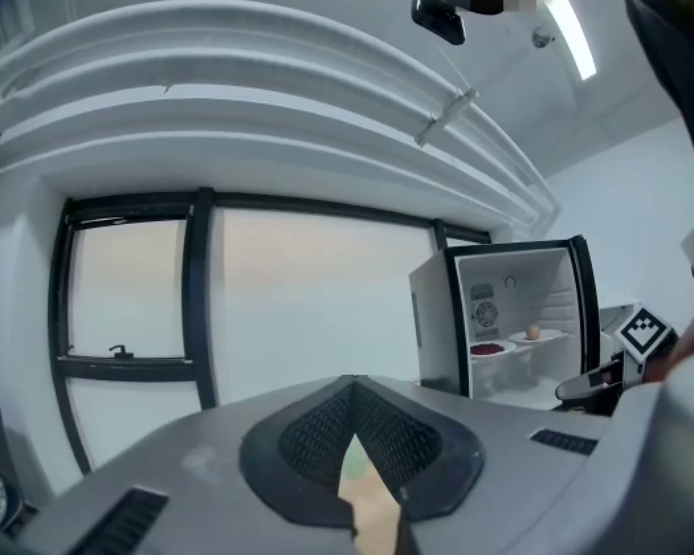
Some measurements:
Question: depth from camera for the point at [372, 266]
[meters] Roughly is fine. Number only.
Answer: 1.27

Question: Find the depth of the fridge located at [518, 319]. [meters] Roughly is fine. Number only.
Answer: 0.55

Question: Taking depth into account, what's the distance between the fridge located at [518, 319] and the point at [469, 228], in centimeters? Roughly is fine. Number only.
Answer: 151

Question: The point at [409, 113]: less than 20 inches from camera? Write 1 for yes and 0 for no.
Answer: 0

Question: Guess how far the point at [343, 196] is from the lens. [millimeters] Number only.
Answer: 1150

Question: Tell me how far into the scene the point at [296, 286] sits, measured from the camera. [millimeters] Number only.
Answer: 1057

